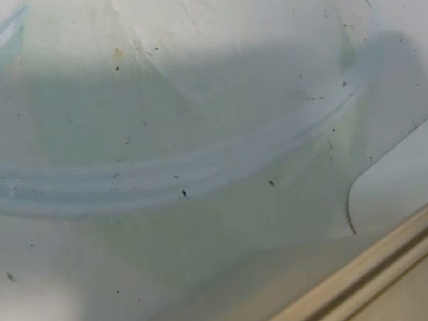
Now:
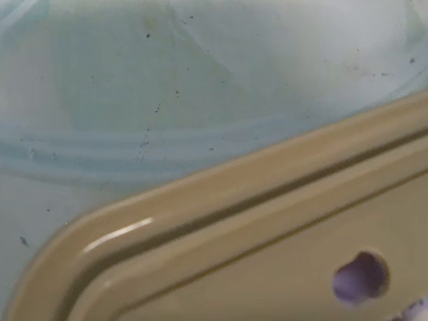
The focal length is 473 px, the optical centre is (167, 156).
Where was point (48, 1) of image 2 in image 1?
[21, 36]
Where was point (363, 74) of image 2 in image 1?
[305, 97]
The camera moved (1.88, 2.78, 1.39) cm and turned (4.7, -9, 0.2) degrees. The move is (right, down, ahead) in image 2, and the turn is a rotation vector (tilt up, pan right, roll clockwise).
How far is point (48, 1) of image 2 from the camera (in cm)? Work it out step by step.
Same point in image 1: (21, 36)
Lens distortion: small, but non-square pixels can throw off triangulation
Depth by eye ≈ 18.4 cm
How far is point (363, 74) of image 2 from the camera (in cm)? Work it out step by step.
Same point in image 1: (305, 97)
Lens distortion: small, but non-square pixels can throw off triangulation
Depth by eye ≈ 22.9 cm
